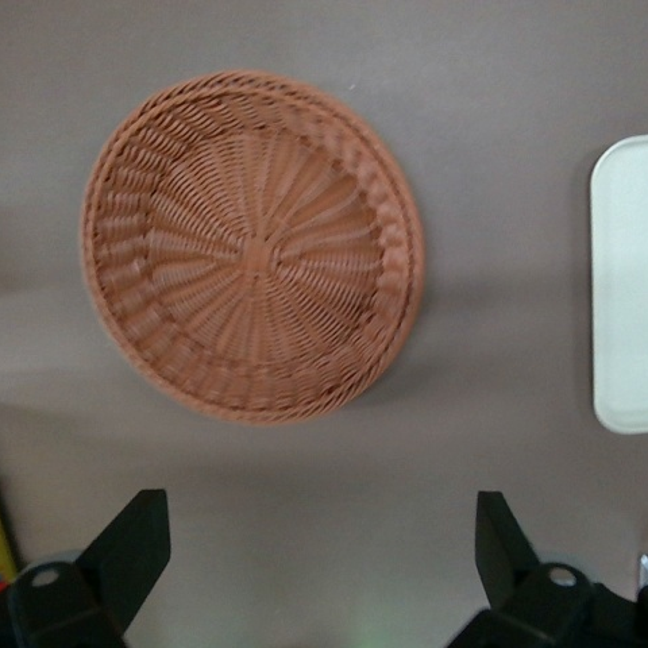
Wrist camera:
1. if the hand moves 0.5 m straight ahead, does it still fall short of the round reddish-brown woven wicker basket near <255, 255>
Nope.
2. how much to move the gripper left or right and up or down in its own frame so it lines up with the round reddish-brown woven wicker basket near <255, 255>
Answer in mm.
left 85, up 68
